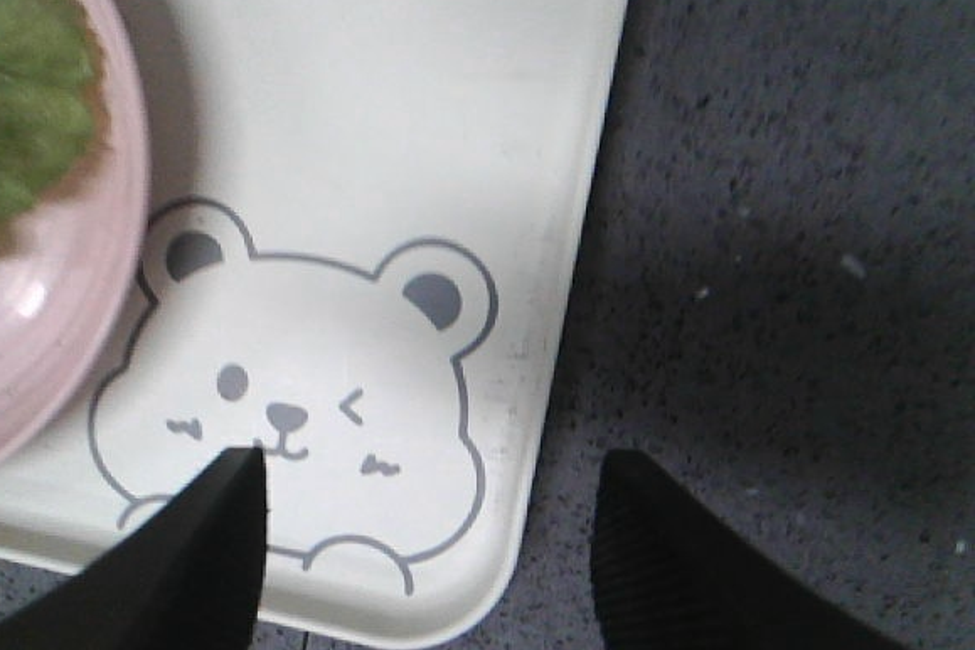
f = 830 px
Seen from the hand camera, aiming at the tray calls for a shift up.
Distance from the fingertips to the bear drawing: 12.0 cm.
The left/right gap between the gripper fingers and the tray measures 1.5 cm left.
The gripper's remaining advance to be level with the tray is 13.3 cm.
